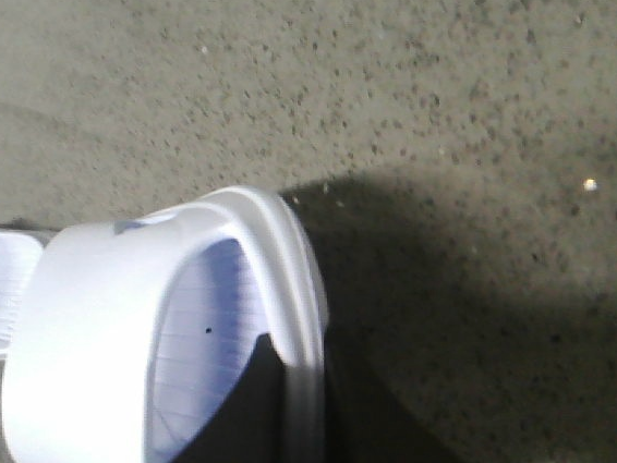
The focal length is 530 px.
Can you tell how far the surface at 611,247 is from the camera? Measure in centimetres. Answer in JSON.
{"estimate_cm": 14.0}
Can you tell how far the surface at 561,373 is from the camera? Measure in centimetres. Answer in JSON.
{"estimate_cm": 14.2}
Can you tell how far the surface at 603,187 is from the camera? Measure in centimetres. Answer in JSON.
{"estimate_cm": 14.3}
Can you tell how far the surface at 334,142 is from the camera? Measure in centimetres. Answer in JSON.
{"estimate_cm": 20.9}
